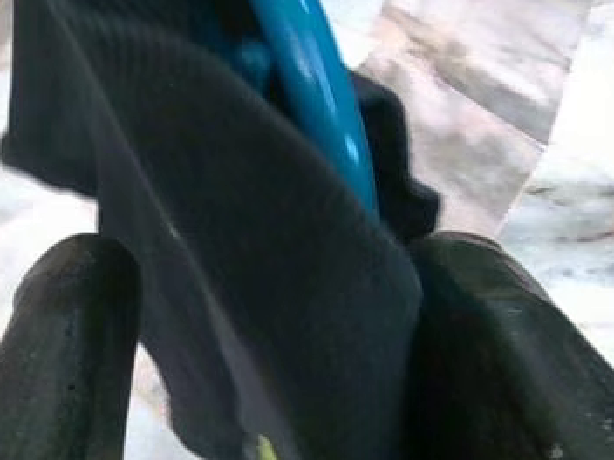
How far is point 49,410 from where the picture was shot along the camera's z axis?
5.8 centimetres

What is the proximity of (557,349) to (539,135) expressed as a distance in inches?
41.55

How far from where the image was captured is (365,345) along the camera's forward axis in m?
0.07

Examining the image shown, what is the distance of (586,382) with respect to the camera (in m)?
0.07

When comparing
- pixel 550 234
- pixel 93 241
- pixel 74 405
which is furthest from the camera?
pixel 550 234

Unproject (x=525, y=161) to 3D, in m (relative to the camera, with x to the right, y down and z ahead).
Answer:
(0.306, -0.097, 1.042)

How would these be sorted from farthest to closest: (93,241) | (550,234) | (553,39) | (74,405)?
1. (553,39)
2. (550,234)
3. (93,241)
4. (74,405)

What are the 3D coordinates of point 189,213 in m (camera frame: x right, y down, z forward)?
(-0.012, -0.002, 0.070)

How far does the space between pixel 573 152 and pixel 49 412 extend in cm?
107.5

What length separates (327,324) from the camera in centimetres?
7.1

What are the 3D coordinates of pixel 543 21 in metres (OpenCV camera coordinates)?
(0.379, -0.337, 1.194)

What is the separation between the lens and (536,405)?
2.56 inches

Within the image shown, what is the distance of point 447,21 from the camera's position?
120.3cm

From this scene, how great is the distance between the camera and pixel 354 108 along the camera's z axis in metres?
0.08

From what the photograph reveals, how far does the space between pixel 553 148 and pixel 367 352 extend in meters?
1.05

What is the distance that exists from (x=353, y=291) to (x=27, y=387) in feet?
0.11

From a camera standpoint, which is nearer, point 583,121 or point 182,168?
point 182,168

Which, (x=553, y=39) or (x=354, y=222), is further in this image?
(x=553, y=39)

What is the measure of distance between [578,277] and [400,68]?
16.74 inches

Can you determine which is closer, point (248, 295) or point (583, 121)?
point (248, 295)

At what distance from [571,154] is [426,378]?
1.04 meters

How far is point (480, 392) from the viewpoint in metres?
0.07

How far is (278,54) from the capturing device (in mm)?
78
